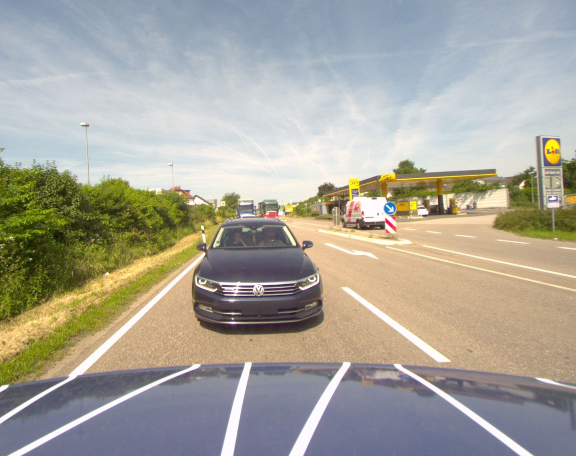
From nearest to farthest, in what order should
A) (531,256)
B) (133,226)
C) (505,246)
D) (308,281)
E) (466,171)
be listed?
(308,281) → (531,256) → (505,246) → (133,226) → (466,171)

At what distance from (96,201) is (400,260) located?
12760mm

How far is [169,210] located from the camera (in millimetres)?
19953

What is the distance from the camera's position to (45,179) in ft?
30.2

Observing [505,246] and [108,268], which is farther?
[505,246]

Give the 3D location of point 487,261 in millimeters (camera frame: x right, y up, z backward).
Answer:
(5889, -989, -9798)

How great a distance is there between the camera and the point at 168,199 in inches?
956

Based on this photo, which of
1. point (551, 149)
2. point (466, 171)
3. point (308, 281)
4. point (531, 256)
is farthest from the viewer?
point (466, 171)

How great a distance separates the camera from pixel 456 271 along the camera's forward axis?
8256 mm

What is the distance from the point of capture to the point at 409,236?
59.8ft

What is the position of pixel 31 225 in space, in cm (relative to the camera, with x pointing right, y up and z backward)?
(-594, 5, -597)

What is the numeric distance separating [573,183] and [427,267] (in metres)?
75.8

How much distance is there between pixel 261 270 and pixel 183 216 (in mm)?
22027

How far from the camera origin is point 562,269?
857 centimetres

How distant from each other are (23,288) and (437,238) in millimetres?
17886

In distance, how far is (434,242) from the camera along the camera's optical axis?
1490 cm

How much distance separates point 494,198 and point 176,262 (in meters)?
60.6

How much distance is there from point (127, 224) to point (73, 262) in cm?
490

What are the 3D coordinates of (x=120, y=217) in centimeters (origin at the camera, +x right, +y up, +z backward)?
(-843, 53, -1351)

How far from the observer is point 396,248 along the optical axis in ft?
42.4

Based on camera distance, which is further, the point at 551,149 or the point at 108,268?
the point at 551,149

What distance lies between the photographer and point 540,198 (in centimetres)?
2212

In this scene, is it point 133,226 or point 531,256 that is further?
point 133,226
